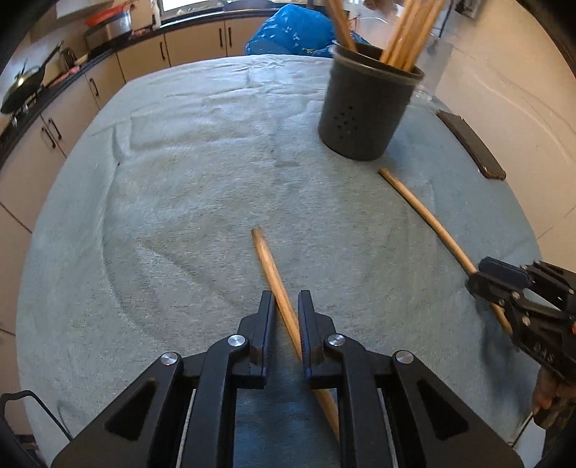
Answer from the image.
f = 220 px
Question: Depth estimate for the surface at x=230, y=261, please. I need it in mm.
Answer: 139 millimeters

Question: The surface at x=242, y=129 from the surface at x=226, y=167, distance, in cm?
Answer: 6.0 centimeters

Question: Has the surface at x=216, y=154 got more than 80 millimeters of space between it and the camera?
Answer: yep

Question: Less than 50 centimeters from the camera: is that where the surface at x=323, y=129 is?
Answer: yep

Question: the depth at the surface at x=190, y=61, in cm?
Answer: 91.9 centimeters

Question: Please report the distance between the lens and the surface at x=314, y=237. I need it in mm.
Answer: 151 millimeters

